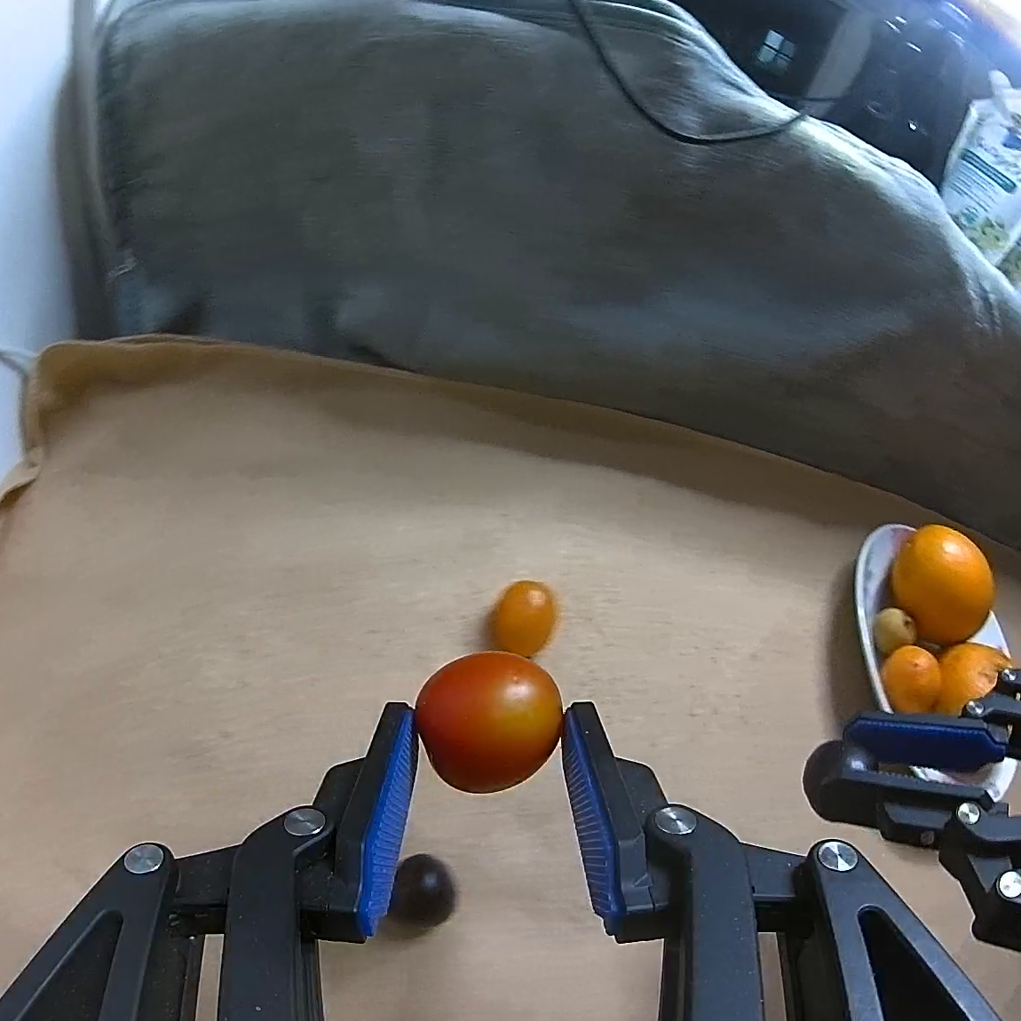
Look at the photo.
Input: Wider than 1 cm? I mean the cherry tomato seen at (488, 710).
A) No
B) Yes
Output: B) Yes
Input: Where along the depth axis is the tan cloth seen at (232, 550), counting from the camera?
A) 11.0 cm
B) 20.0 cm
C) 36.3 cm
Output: B) 20.0 cm
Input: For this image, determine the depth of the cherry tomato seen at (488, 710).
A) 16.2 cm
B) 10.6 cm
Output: B) 10.6 cm
